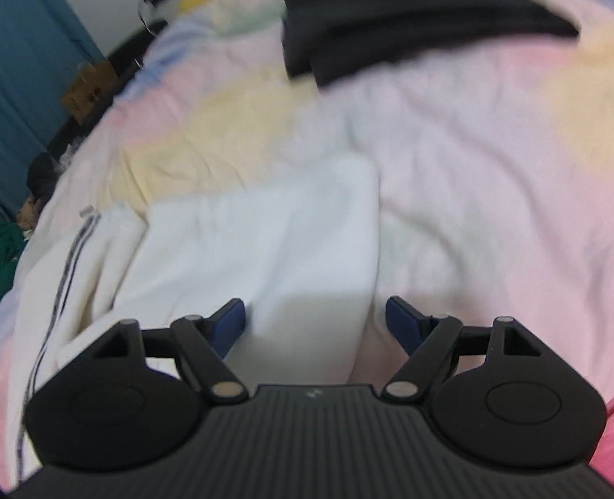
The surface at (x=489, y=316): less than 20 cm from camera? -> yep
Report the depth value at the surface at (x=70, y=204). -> around 39.5 cm
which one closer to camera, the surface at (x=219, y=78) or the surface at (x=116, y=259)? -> the surface at (x=116, y=259)
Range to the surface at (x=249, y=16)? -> around 52.4 cm
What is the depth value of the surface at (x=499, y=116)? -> around 18.7 cm
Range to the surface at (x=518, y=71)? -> around 20.0 cm
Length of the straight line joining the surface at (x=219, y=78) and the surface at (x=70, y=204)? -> around 33.7 cm
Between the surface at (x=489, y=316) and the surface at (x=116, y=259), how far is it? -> around 32.6 cm
